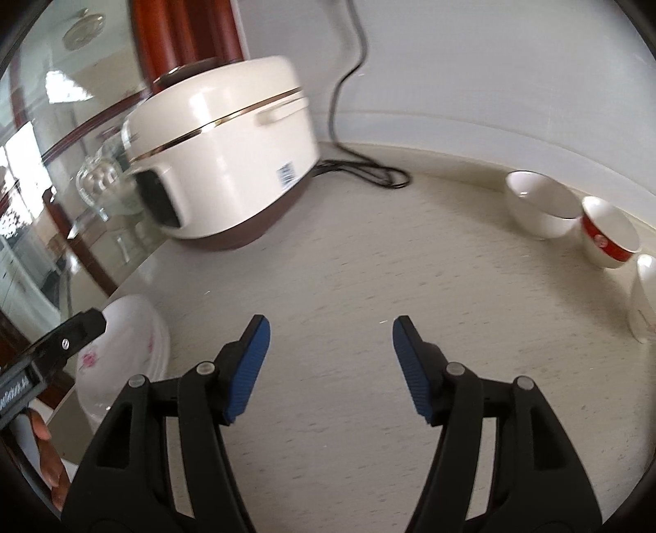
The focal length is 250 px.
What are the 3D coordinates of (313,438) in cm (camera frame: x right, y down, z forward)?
(-1.2, 11.0, 12.7)

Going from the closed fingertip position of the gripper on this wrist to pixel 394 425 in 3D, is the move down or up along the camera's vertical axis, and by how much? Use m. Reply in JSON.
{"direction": "down", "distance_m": 0.064}

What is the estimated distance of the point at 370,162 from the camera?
1.243ft

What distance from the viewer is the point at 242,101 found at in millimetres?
212

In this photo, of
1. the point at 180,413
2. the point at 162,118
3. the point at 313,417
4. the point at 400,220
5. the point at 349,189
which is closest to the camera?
the point at 180,413

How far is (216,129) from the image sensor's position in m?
0.205

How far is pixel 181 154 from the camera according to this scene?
0.655 ft

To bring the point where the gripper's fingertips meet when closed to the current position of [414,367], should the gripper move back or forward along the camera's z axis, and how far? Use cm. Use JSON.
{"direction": "back", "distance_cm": 4.7}

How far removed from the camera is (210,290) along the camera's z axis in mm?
240

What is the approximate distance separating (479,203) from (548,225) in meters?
0.117

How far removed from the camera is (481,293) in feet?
0.615

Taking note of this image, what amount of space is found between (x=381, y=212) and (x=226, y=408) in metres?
0.271

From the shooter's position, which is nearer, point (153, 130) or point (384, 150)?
point (153, 130)

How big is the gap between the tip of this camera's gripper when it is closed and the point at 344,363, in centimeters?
5.1

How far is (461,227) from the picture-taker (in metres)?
0.254

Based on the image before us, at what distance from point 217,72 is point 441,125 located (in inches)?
11.09

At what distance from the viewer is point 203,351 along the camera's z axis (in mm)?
186

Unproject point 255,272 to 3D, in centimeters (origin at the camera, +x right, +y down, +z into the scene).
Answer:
(-7.9, 1.2, 25.2)

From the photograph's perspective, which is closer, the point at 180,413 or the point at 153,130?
the point at 180,413

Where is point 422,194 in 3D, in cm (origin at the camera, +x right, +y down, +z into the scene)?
(12.1, -8.8, 31.5)

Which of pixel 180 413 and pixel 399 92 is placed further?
pixel 399 92

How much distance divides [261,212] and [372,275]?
0.145m

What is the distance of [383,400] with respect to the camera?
0.461 feet

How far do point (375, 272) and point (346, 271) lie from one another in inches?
1.04

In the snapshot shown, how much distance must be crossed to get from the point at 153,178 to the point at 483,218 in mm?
372

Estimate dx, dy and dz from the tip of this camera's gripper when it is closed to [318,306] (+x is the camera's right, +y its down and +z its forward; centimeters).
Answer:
(-1.3, 0.2, 7.8)

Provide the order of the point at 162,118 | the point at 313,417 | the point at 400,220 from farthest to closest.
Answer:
the point at 400,220 > the point at 162,118 > the point at 313,417
